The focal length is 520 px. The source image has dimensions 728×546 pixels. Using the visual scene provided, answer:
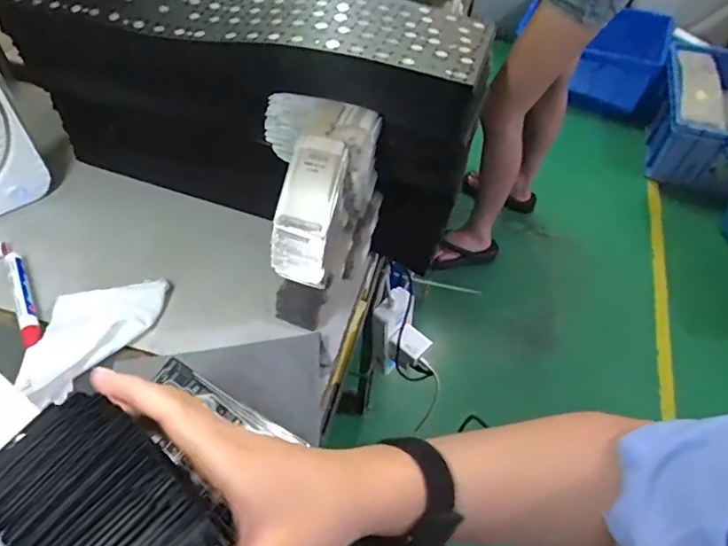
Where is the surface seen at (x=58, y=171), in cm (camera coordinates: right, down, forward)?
(-37.2, -12.3, 60.2)

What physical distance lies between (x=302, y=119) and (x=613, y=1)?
3.596ft

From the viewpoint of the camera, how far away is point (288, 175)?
394 mm

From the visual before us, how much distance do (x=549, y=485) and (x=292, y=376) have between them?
215 mm

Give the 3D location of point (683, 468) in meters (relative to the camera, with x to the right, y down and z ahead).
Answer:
(0.182, 0.112, 0.310)

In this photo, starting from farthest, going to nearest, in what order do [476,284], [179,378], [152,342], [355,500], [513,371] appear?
[513,371] → [476,284] → [152,342] → [179,378] → [355,500]

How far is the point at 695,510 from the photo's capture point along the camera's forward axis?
0.282m

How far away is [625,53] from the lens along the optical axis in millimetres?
2331

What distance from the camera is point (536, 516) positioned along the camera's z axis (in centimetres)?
34.3

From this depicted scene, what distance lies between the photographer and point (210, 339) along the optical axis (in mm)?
476

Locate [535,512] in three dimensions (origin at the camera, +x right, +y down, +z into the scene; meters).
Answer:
(0.110, 0.155, 0.342)

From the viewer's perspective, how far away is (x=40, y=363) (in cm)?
42.4

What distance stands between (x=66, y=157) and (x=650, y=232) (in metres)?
2.297

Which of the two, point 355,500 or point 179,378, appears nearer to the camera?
point 355,500

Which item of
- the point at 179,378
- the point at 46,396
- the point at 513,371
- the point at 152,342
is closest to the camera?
the point at 179,378

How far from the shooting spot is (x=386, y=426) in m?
1.312

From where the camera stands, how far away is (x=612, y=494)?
1.152 ft

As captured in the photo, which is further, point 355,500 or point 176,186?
point 176,186

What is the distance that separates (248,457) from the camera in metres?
0.258

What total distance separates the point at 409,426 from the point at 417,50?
42.46 inches

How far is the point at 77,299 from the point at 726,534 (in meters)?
0.516

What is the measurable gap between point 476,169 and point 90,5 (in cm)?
150.9

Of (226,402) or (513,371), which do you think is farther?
(513,371)
